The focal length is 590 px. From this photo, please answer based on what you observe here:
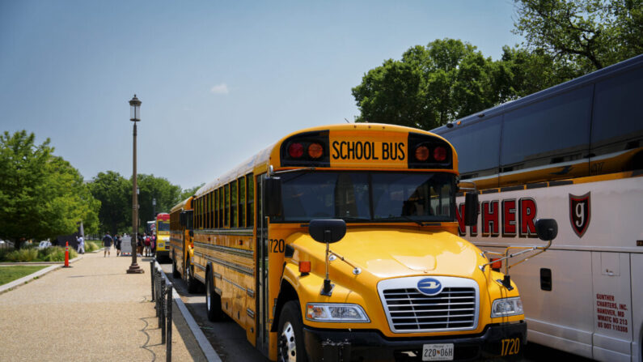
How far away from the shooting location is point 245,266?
8.09m

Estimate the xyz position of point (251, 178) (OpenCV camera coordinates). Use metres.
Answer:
(-0.96, -0.03, 7.96)

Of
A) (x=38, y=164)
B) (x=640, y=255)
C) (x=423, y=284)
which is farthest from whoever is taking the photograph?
(x=38, y=164)

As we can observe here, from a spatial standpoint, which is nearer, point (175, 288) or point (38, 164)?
point (175, 288)

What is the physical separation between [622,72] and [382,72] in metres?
32.1

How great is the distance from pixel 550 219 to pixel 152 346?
6035 millimetres

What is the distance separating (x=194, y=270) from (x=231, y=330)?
5033 mm

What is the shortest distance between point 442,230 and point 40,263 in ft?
91.4

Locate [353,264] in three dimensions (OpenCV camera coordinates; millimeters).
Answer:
(287, 739, 5199)

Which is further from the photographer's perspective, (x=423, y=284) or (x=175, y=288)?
(x=175, y=288)

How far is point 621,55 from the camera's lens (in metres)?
23.2

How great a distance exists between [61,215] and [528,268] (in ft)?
90.9

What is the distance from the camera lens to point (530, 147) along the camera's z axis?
8133mm

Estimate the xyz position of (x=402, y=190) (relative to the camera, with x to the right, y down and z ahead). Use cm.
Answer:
(89, 11, 647)

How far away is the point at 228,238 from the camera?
965 cm

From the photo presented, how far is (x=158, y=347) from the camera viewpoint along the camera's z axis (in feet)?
28.1

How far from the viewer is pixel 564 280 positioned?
689cm

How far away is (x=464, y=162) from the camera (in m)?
9.97

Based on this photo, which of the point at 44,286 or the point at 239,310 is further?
the point at 44,286

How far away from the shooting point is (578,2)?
25.4 metres

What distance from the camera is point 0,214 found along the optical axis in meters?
28.7

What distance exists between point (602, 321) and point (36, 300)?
1319 centimetres

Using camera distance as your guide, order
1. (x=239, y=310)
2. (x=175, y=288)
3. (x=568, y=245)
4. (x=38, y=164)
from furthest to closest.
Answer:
(x=38, y=164) → (x=175, y=288) → (x=239, y=310) → (x=568, y=245)
